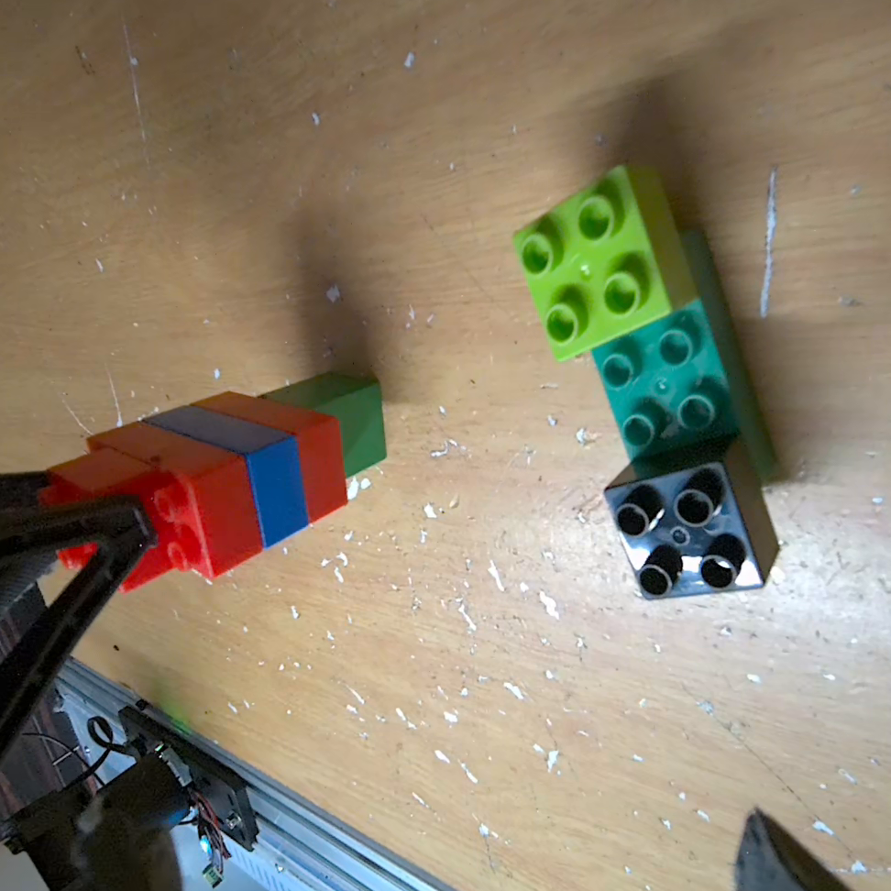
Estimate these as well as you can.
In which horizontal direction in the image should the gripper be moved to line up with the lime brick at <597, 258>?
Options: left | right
right
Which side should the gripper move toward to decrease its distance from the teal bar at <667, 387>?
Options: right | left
right
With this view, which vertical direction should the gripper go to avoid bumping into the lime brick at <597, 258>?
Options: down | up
down
